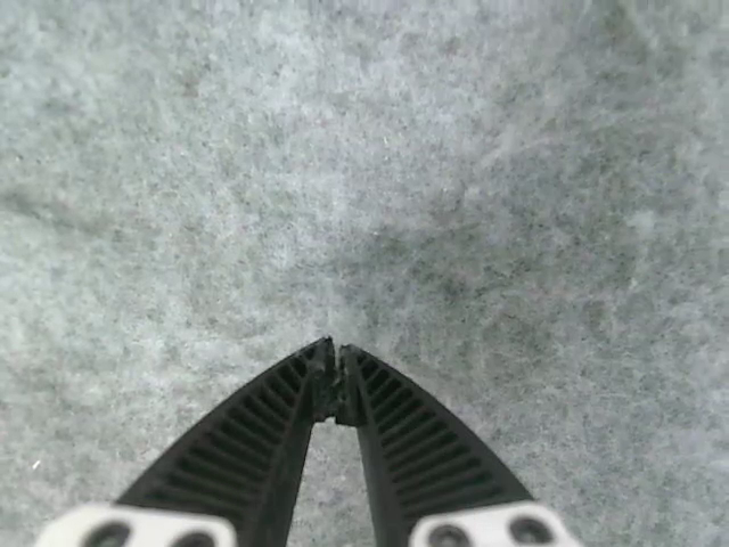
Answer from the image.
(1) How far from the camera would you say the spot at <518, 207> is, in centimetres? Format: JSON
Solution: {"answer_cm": 13.6}
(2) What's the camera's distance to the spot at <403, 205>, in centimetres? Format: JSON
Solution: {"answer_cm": 13.7}
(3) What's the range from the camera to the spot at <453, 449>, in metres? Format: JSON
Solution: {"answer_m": 0.094}
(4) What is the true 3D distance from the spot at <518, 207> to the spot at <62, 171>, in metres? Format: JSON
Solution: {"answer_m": 0.121}
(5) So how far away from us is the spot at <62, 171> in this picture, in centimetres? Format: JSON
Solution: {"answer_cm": 13.6}
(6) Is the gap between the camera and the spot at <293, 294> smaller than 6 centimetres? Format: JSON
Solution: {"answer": false}
